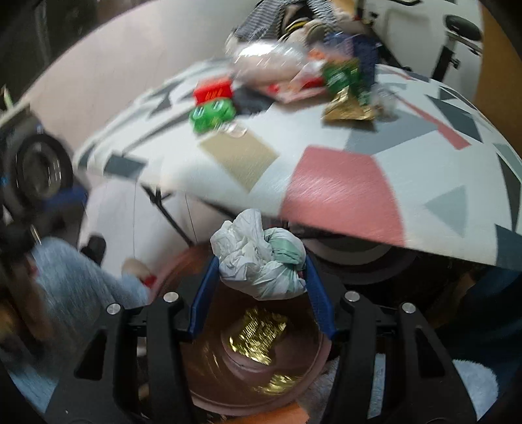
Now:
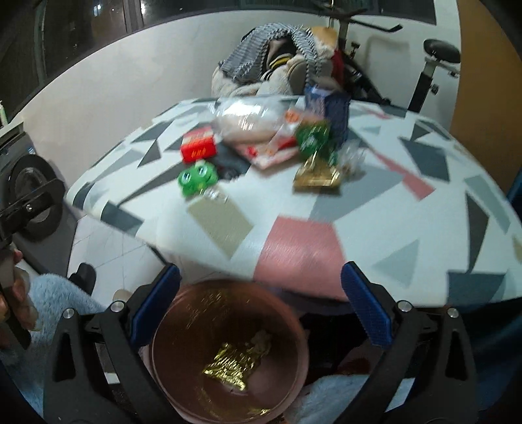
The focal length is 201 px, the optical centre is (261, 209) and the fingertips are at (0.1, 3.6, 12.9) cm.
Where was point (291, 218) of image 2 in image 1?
[323, 148]
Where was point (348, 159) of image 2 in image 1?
[381, 97]
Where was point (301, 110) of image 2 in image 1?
[327, 50]
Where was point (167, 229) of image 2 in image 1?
[174, 167]
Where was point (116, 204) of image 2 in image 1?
[121, 153]
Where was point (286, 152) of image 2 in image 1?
[311, 90]
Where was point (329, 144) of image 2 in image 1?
[359, 85]
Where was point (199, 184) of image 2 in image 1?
[213, 118]
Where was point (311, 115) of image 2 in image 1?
[338, 54]
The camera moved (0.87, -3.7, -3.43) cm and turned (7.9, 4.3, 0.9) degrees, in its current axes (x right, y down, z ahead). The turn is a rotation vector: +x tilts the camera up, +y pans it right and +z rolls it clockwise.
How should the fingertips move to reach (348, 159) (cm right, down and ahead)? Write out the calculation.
Same point in image 1: (381, 97)
Lens distortion: too large to triangulate
Depth by eye ≈ 22.1 cm
Right of the camera ≈ 10.5 cm
Down from the camera ≈ -6.0 cm
From the fingertips = (right, down, depth) - fingertips = (10.5, -6.0, 22.1) - (0.1, 3.6, 12.9) = (10.4, -9.6, 9.2) cm
Between the fingers? no
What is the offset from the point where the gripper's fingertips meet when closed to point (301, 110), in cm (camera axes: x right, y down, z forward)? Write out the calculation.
Same point in image 1: (327, 50)
Lens distortion: too large to triangulate
Depth by eye ≈ 25.0 cm
Right of the camera ≈ 5.6 cm
Down from the camera ≈ -13.6 cm
From the fingertips = (right, down, depth) - fingertips = (5.6, -13.6, 25.0) - (0.1, 3.6, 12.9) = (5.5, -17.2, 12.1) cm
Between the fingers? no
